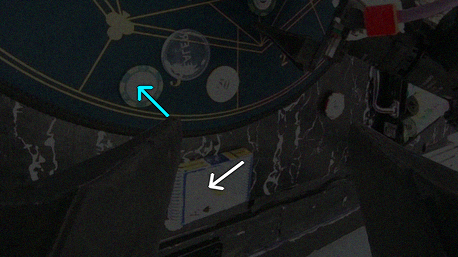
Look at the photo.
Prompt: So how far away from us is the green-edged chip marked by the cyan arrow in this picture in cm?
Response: 30.4

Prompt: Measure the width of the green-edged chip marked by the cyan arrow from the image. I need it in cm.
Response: 4.0

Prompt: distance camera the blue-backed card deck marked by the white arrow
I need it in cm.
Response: 37.2

